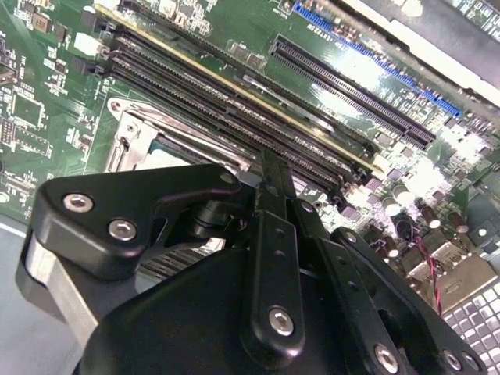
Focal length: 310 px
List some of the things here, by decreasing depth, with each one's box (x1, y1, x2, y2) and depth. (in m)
1. red and black wire: [416, 237, 442, 316], 0.166 m
2. green computer motherboard: [0, 0, 500, 235], 0.158 m

